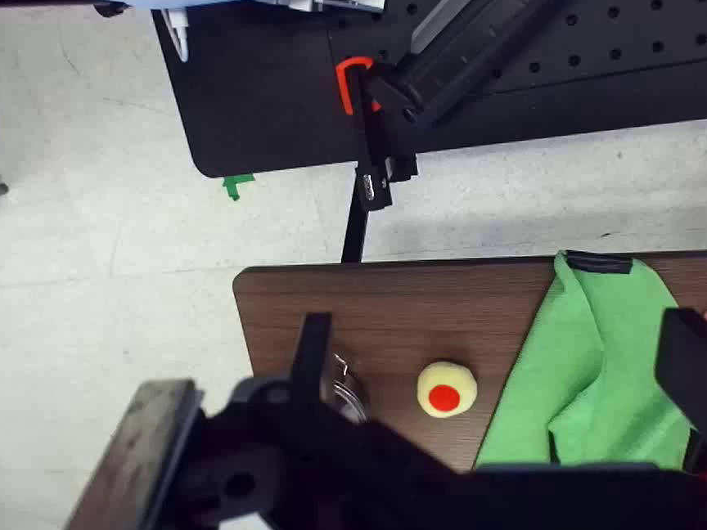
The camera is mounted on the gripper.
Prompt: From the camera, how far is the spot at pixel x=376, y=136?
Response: ~436 millimetres

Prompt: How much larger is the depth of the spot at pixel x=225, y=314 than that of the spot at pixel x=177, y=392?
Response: ~1323 millimetres

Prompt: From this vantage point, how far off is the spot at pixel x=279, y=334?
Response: ~576 millimetres

